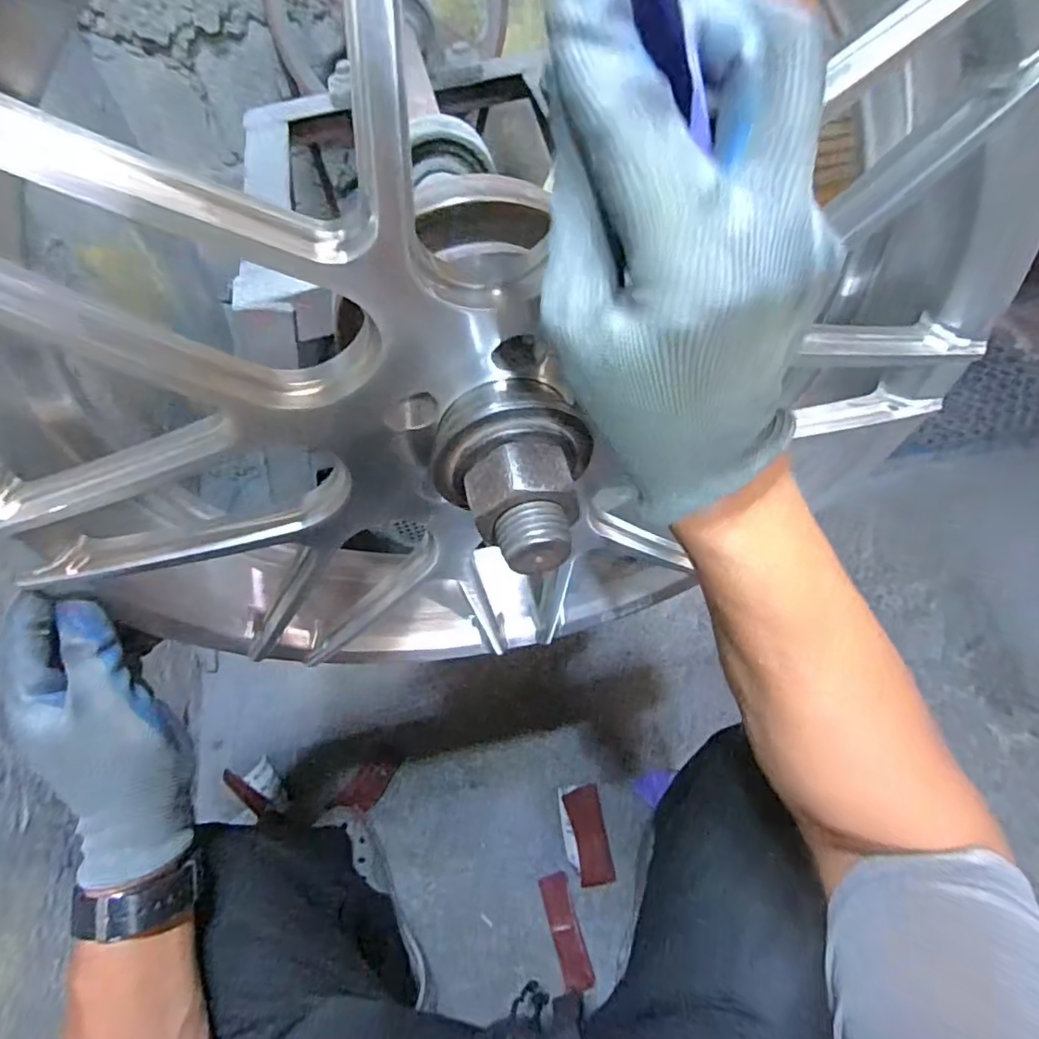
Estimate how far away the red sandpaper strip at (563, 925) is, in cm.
75.8
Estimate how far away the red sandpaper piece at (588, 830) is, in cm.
82.3
